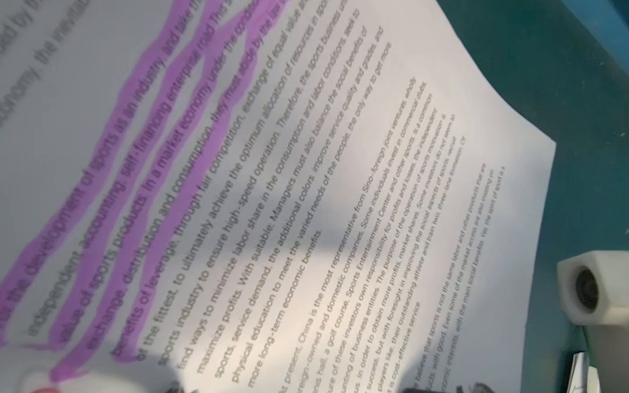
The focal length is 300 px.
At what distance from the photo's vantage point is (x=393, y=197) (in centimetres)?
14.2

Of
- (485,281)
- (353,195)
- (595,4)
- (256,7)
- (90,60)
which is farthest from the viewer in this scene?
(595,4)

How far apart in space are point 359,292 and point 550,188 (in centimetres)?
19.8

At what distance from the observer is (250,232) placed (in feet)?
0.35

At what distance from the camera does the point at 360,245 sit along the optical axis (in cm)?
13.2

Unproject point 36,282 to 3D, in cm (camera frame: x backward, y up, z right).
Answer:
(-7.9, -2.0, -7.0)

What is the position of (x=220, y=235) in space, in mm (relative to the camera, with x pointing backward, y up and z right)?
(-102, -13, -31)

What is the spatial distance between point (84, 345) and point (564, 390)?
1.248 ft

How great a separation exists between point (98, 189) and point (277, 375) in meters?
0.08

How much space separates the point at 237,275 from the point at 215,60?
0.215 ft

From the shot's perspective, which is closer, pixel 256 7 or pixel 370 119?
pixel 256 7

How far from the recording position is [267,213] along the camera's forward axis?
0.11m

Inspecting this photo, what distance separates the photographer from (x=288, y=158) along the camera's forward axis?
0.11 meters

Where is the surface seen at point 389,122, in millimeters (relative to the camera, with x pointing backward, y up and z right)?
(-140, 31, 34)

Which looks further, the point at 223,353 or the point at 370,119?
the point at 370,119

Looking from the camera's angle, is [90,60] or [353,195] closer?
[90,60]

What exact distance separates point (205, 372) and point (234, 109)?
82mm

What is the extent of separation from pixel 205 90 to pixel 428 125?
0.11m

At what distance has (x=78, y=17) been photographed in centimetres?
8.3

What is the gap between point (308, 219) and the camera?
0.390 ft

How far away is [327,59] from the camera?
0.12 meters

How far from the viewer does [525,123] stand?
203mm

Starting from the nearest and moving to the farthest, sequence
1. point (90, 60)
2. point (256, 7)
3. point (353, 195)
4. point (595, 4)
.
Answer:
1. point (90, 60)
2. point (256, 7)
3. point (353, 195)
4. point (595, 4)
